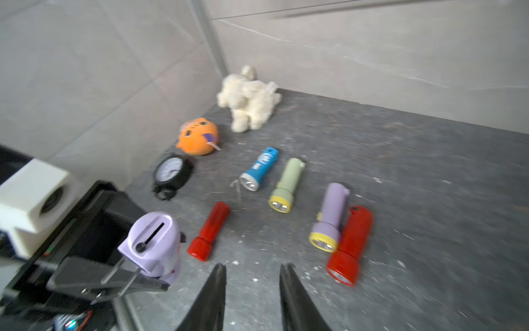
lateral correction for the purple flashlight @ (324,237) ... right
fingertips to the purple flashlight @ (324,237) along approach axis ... 6.7 inches
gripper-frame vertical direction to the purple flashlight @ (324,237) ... down
